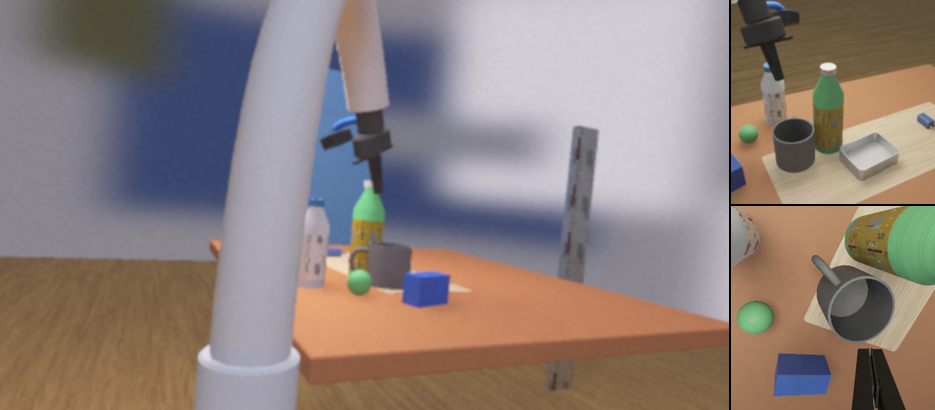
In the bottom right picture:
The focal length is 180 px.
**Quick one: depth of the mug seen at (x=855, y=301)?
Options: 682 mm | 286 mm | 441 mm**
286 mm

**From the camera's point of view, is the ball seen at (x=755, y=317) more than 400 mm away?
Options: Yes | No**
No

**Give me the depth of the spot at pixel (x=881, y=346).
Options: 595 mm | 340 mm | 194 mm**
340 mm

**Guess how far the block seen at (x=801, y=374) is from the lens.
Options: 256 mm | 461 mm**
256 mm

